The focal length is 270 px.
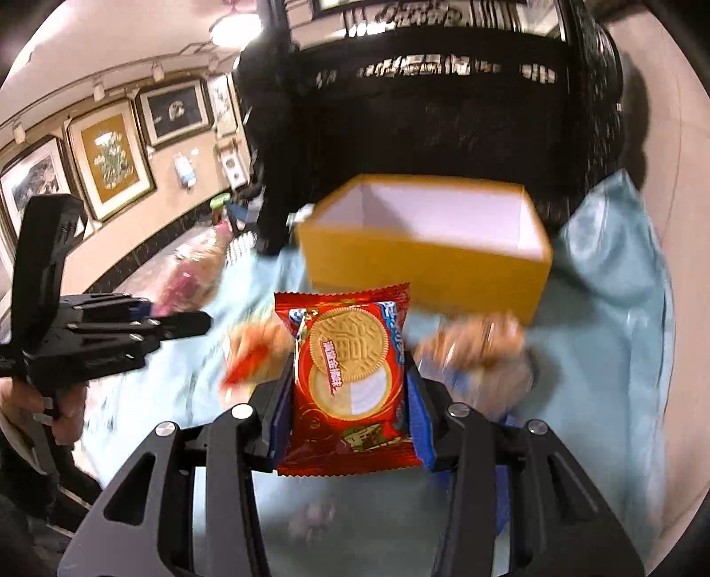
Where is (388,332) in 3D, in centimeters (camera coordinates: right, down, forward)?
(1.4, 1.6, 10.5)

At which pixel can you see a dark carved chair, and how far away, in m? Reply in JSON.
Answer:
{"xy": [443, 111], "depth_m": 0.417}

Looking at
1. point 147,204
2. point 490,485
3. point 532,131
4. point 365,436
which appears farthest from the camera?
point 147,204

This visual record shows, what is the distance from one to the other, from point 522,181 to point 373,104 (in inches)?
13.12

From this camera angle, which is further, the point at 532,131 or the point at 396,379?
the point at 532,131

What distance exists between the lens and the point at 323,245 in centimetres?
36.1

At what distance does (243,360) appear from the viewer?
234mm

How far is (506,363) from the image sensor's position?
0.742 feet

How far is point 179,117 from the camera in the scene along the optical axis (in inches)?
93.08

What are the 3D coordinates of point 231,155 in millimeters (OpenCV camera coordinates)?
(-1685, -1891, 3216)

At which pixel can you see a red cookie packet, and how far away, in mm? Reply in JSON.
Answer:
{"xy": [350, 381], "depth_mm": 95}

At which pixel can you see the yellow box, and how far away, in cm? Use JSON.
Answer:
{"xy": [425, 270], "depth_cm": 31.7}

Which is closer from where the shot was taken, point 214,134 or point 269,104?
point 269,104

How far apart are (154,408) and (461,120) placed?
0.694m

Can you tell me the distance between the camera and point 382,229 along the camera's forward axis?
56.9cm

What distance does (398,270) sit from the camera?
0.335m

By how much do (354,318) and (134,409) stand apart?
0.395 metres

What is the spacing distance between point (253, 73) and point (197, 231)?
9.836 feet

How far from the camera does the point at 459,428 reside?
0.066 m

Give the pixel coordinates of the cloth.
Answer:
[612,310]

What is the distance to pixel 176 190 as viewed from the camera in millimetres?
2703
